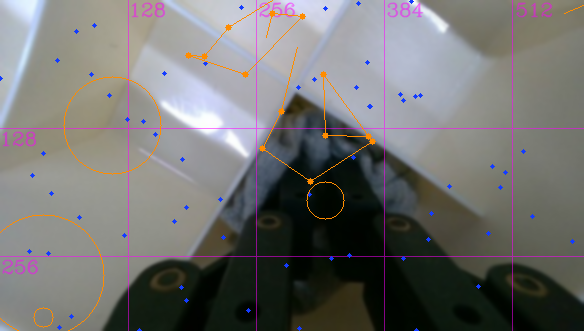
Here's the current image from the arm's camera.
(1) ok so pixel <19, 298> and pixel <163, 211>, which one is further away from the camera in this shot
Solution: Pixel <163, 211>.
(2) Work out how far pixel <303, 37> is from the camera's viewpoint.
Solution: 0.109m.
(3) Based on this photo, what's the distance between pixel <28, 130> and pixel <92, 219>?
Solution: 0.030m.
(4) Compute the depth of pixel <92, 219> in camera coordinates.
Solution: 0.089m.
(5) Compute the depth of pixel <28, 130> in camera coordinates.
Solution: 0.083m.
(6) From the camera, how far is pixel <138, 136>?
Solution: 0.123m.
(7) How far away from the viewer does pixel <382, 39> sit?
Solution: 0.109m.
